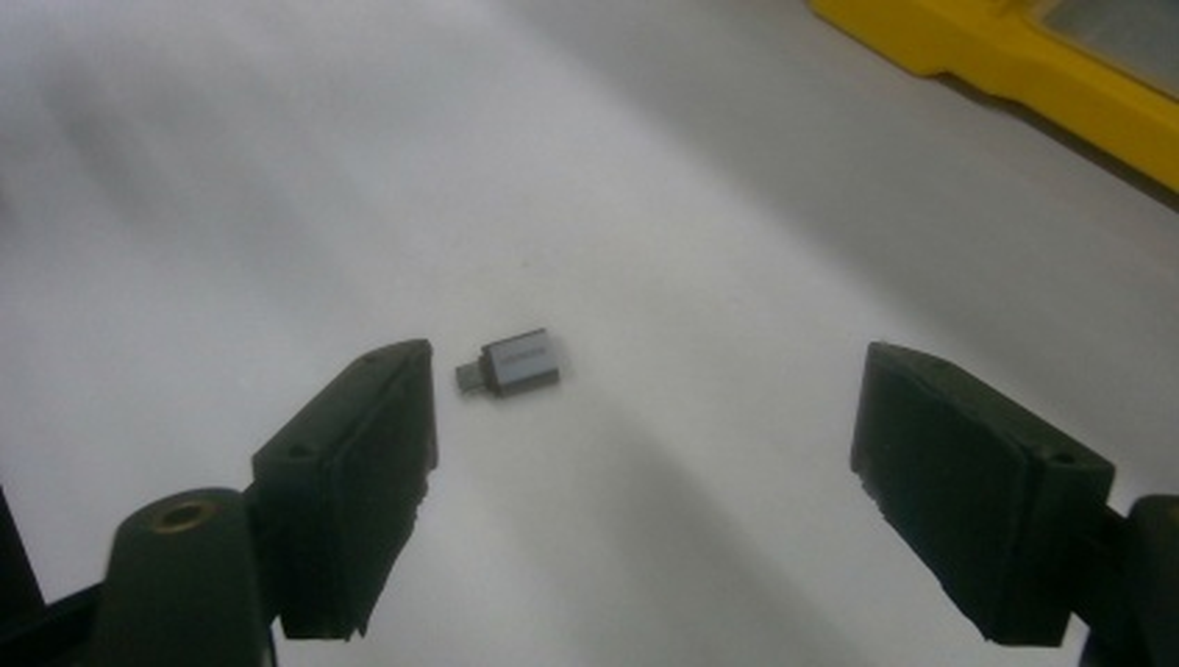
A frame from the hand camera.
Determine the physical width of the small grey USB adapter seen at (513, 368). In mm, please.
Probably around 13 mm.
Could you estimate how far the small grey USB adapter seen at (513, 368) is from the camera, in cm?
I'd estimate 15.8 cm.
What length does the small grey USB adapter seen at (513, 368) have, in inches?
About 1.0 in.
